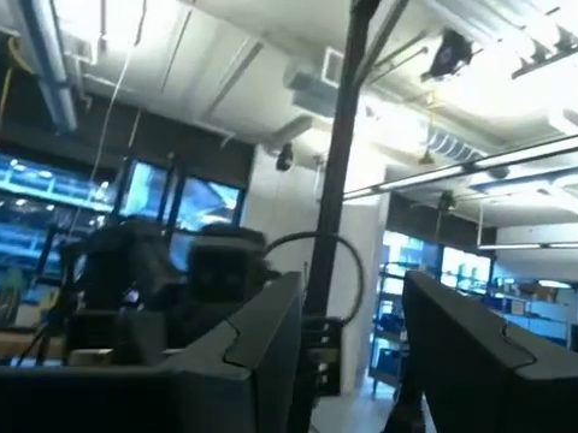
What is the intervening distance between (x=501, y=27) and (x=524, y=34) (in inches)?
5.80

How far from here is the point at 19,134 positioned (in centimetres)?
411.7

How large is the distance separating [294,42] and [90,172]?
2633 millimetres

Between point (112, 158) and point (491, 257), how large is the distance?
5.246 meters

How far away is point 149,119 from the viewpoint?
4740mm

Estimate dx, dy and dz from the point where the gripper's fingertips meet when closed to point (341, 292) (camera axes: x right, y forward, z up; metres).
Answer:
(0.636, 4.694, -0.929)

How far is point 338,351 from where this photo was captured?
286mm

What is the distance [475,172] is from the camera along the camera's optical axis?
3.083 metres

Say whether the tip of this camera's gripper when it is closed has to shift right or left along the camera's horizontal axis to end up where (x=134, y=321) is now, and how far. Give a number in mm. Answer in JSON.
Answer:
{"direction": "left", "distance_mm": 112}

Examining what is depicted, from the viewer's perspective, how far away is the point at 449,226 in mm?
5559

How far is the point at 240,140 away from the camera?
5137 millimetres

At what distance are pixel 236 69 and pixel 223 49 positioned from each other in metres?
0.209

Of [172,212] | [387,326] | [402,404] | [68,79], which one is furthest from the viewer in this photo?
[387,326]

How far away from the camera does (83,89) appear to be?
446.3cm

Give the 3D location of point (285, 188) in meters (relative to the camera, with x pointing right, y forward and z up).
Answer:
(-0.029, 5.174, 0.371)

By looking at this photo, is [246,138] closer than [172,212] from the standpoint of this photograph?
No

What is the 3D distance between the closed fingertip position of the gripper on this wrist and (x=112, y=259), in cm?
52.9

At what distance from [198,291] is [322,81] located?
3.094 m

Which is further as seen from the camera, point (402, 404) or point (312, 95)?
point (312, 95)

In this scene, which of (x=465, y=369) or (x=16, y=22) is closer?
(x=465, y=369)

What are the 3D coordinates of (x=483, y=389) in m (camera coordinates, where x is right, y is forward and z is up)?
(0.033, 0.062, -0.029)

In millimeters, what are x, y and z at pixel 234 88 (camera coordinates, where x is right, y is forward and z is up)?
(-549, 4047, 1306)

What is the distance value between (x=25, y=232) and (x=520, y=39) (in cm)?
450.6

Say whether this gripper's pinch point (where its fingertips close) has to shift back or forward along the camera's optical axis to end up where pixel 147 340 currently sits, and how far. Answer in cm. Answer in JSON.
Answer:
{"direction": "forward", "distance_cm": 13.1}

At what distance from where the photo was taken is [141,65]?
3935 mm

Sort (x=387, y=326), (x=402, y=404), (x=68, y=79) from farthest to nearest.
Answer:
(x=387, y=326) → (x=68, y=79) → (x=402, y=404)

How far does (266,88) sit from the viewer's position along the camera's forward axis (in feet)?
12.944
